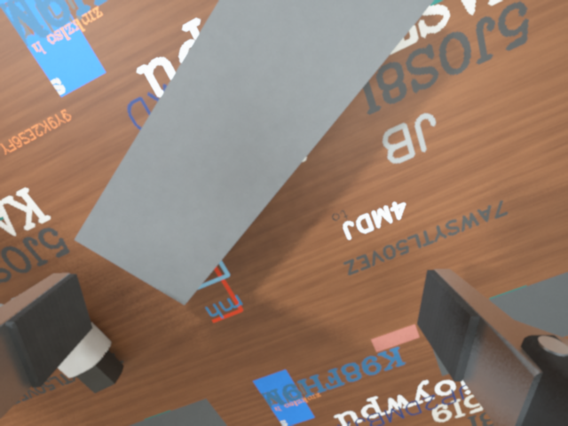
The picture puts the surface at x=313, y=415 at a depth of 15.5 centimetres.
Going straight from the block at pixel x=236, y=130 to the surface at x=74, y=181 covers 7.4 centimetres.
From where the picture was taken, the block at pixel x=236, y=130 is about 8.0 centimetres away.
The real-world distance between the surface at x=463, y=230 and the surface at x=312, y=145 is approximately 8.1 centimetres.
